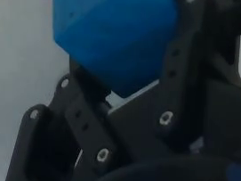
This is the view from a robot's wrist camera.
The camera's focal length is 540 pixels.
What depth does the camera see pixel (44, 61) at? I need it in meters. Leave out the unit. 0.426
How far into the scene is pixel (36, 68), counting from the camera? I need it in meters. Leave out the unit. 0.431
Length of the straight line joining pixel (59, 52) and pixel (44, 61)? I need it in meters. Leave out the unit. 0.015
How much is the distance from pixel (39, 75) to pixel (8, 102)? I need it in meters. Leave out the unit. 0.042
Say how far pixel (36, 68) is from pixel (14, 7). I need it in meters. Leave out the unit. 0.060
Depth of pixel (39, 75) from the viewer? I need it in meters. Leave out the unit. 0.436
